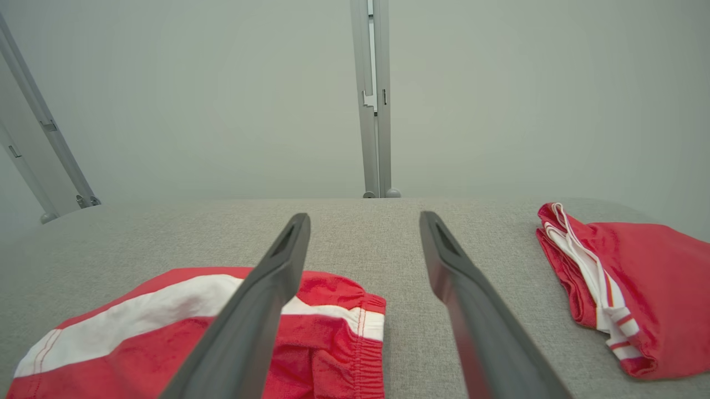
In camera coordinates, the spot at pixel (374, 173) has a depth of 75cm.
From the viewpoint of this photo, the garment near (333, 344) is 17cm away.
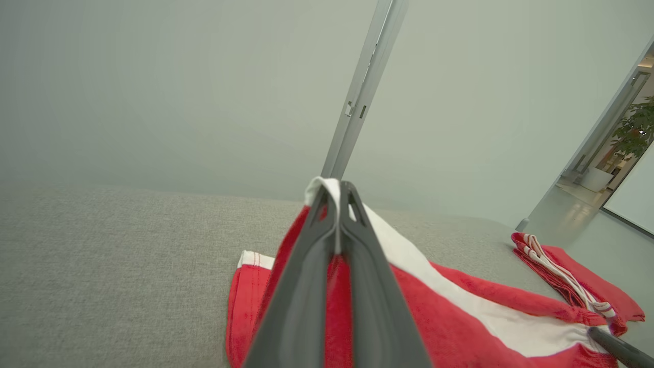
In camera coordinates, the red folded garment near (573, 275) has a depth of 40cm.
From the viewpoint of this photo, the metal post near (363, 87) is 64cm away.
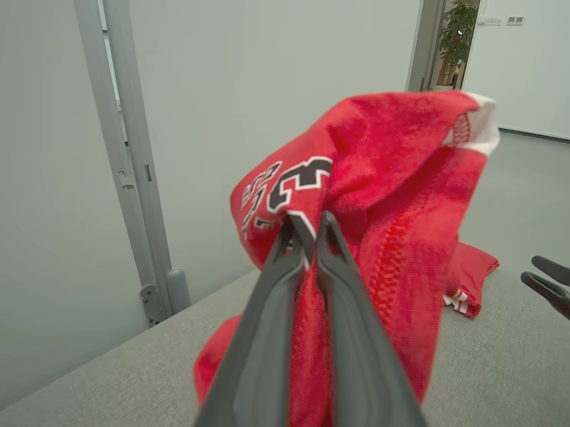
In camera coordinates, the metal post near (138, 148) has a depth of 56cm.
From the viewpoint of this photo, the spot at pixel (107, 290) is 60cm away.
